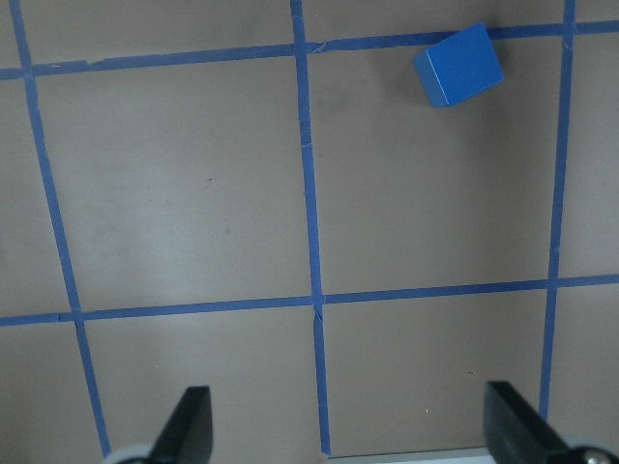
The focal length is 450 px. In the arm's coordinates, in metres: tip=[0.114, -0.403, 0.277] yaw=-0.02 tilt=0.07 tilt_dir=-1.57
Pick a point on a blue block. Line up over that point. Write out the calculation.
Blue block: at (460, 67)
Where the gripper would land: (323, 238)
Gap right in the picture ≈ 0.109 m
Gap up in the picture ≈ 0.147 m
Picture right, in the arm's axes = (cos(yaw), sin(yaw)) = (cos(-0.02), sin(-0.02)) = (1.000, -0.020)
Picture up, in the arm's axes = (-sin(yaw), cos(yaw)) = (0.020, 1.000)
Move = gap right * picture right + gap up * picture up = 0.109 * (1.000, -0.020) + 0.147 * (0.020, 1.000) = (0.112, 0.145) m
Target = tip + move = (0.114, -0.403) + (0.112, 0.145) = (0.226, -0.258) m
Length of the move = sqrt(0.112^2 + 0.145^2) = 0.183 m
Lined up before the move (within 0.02 m)? 0.183 >= 0.02, so no
